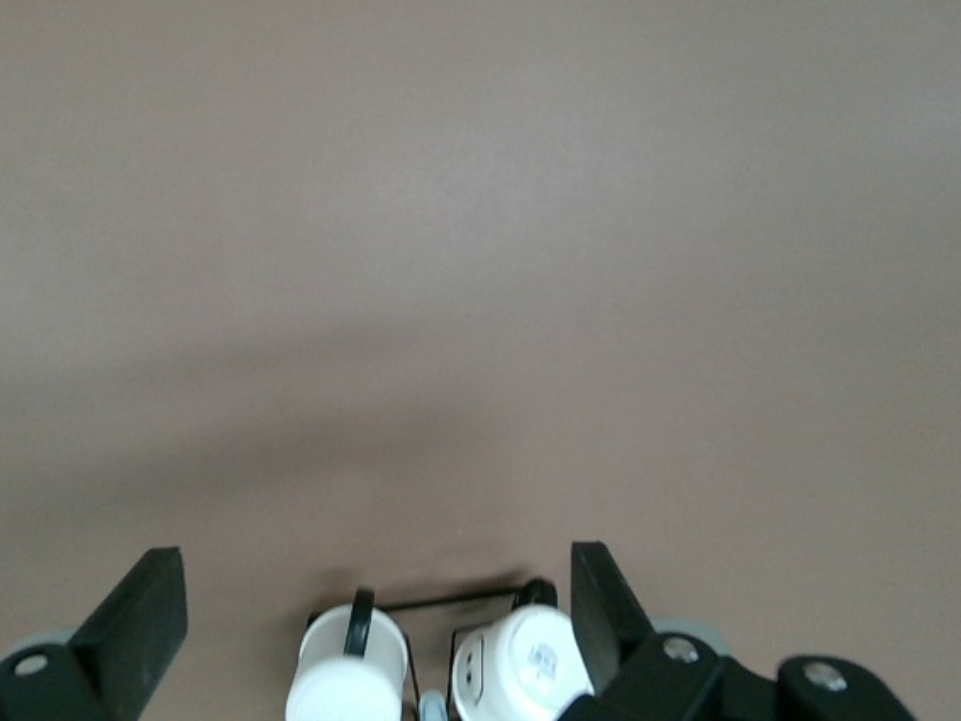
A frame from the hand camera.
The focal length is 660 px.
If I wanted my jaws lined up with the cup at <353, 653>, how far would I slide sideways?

left: 4.0 cm

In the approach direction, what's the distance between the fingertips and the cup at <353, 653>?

31.4 cm

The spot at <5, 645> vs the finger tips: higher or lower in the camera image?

lower

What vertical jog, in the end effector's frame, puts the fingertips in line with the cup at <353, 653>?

down: 23.8 cm

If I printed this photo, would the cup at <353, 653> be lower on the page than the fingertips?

yes

